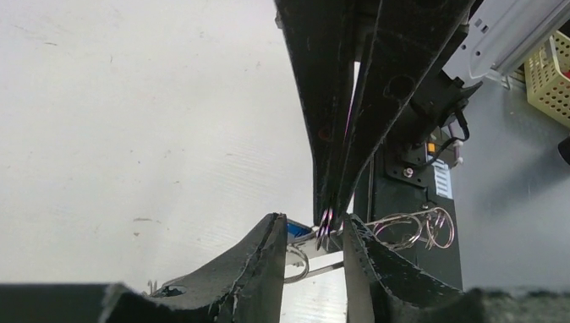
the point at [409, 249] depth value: 45 centimeters
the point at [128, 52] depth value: 51 centimeters
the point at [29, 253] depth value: 34 centimeters
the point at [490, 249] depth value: 49 centimeters
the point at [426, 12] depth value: 9 centimeters
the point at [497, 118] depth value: 67 centimeters
